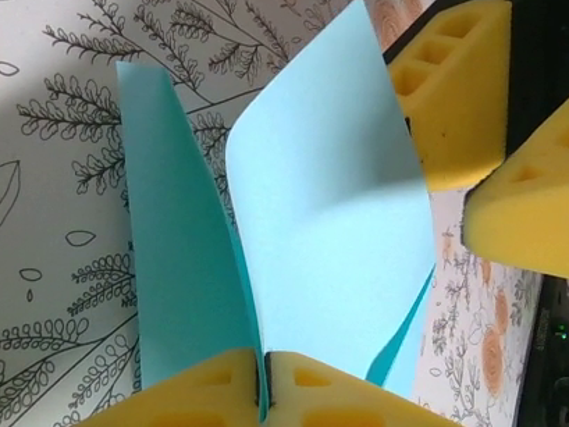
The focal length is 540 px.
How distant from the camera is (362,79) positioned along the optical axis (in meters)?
0.121

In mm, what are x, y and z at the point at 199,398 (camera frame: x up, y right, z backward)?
(-25, -12, -74)

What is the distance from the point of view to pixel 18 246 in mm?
101

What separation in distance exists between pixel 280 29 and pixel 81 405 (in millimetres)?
131

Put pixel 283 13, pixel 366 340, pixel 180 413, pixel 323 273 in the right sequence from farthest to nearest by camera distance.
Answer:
1. pixel 283 13
2. pixel 366 340
3. pixel 323 273
4. pixel 180 413

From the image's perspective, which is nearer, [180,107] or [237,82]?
[180,107]

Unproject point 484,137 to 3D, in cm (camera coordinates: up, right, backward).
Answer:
(2.3, 6.0, -16.4)

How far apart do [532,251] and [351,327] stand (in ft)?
0.164

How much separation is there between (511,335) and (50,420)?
0.340m

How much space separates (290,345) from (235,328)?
0.66 inches

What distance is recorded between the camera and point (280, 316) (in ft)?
0.385

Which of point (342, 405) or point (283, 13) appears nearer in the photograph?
point (342, 405)

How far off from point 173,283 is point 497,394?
0.279 metres

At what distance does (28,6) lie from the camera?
0.348 feet

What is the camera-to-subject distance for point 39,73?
107 mm

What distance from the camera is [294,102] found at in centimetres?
11.1

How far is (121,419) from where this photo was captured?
68mm

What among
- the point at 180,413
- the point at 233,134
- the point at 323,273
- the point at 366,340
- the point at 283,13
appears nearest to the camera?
the point at 180,413

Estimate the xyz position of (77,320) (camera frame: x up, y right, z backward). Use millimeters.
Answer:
(-22, -43, -110)

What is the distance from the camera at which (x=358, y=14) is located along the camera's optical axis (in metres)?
0.116

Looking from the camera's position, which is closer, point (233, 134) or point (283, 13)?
point (233, 134)

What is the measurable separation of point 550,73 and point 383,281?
0.282 feet

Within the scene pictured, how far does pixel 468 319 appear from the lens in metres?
0.309
